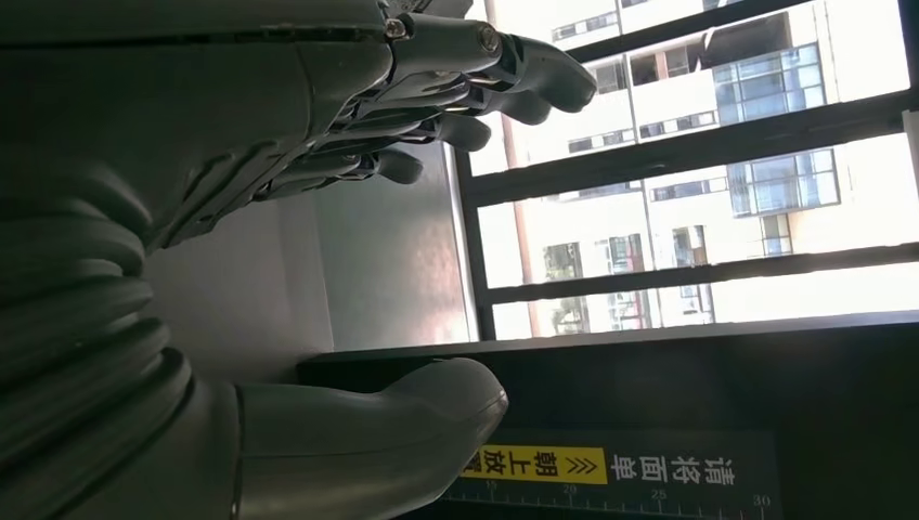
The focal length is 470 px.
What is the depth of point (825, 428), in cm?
20.7
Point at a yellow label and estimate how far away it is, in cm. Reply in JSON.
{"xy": [502, 463], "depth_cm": 26.4}
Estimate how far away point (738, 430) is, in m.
0.220
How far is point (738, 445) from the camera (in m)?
0.220
